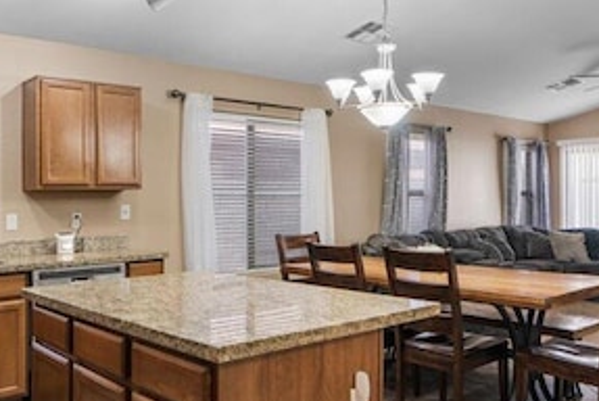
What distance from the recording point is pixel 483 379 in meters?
4.34

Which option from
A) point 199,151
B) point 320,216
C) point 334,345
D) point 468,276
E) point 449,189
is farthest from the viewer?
point 449,189

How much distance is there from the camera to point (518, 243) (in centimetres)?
798

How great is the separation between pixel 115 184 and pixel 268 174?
1773mm

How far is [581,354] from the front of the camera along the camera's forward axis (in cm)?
317

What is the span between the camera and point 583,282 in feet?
10.9

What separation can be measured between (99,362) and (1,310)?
1.81 meters

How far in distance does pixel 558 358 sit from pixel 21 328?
2940mm

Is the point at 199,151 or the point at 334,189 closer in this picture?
the point at 199,151

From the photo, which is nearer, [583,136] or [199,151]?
[199,151]

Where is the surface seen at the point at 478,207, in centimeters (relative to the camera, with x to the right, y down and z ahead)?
(246, 9, 839)

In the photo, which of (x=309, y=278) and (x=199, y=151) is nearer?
(x=309, y=278)

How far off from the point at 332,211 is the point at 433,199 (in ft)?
5.75

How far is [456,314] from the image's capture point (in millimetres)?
3131

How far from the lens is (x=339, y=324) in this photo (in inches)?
68.9

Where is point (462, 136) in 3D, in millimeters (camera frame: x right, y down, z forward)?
(2135, -844, 7984)

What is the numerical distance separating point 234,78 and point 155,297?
344 cm

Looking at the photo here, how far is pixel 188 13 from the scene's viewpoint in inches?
166

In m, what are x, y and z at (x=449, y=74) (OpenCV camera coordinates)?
(1.60, -1.35, 6.43)

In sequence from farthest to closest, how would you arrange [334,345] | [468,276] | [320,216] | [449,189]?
[449,189] > [320,216] > [468,276] > [334,345]

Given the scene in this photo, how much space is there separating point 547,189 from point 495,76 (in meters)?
3.28

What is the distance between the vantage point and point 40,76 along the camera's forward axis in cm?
410

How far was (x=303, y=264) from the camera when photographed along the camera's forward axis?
4.33m
